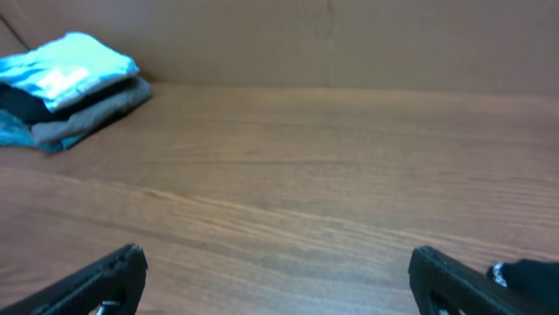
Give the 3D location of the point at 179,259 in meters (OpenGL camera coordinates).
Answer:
(-0.125, -0.132, -0.363)

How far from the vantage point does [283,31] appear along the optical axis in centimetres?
60.8

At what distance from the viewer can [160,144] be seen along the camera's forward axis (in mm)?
565

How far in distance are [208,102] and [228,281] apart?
1.480 ft

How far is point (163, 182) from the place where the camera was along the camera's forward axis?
18.84 inches

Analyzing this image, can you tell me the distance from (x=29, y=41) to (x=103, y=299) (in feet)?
3.577

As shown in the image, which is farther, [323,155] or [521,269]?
[323,155]

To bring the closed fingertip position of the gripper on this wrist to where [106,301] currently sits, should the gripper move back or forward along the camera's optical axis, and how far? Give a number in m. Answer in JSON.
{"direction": "back", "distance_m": 0.018}

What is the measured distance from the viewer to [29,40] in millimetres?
832

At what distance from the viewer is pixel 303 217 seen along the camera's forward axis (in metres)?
0.389

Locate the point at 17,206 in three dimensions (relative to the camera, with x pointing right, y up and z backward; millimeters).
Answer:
(-439, -85, -474)

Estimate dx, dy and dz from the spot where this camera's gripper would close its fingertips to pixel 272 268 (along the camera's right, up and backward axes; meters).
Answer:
(-0.005, -0.099, -0.244)

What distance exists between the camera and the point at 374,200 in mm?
397

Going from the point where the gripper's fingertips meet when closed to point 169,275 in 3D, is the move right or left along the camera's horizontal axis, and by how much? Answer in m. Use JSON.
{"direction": "left", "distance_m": 0.132}

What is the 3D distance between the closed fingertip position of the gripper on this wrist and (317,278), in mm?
255

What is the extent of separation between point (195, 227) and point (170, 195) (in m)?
0.085

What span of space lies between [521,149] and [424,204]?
0.678ft

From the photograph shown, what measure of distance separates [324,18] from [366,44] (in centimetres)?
10.0

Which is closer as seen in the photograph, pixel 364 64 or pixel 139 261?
pixel 139 261

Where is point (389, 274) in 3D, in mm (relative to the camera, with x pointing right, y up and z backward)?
(126, -132, -316)

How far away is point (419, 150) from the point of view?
463mm

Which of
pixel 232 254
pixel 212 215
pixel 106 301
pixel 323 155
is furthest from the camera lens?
pixel 323 155

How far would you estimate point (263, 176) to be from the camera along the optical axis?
0.461 metres

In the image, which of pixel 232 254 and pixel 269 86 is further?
pixel 269 86

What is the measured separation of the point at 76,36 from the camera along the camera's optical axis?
675mm

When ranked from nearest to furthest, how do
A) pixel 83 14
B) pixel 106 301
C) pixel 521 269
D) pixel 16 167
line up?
pixel 106 301
pixel 521 269
pixel 16 167
pixel 83 14

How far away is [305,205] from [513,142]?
356 mm
